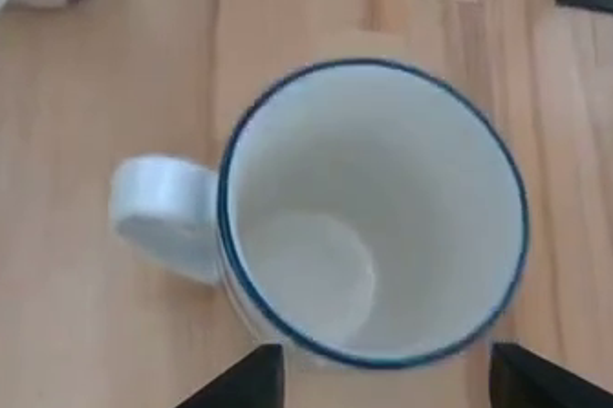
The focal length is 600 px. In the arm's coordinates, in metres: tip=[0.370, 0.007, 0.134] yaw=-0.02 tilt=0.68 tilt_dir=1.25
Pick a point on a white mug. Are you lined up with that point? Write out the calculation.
White mug: at (355, 220)
Spot straight below the gripper: (342, 384)
Offset right in the image ≈ 0.027 m
Offset up in the image ≈ 0.078 m
Image right, in the arm's axes = (cos(yaw), sin(yaw)) = (cos(-0.02), sin(-0.02)) = (1.000, -0.020)
Image up, in the arm's axes = (-sin(yaw), cos(yaw)) = (0.020, 1.000)
Move = offset right × image right + offset up × image up = 0.027 × (1.000, -0.020) + 0.078 × (0.020, 1.000) = (0.029, 0.077) m
New position = tip + move = (0.370, 0.007) + (0.029, 0.077) = (0.399, 0.084) m
Length of the move = √(0.029² + 0.077²) = 0.082 m
Lined up (within 0.02 m)? 0.082 ≥ 0.02, so no
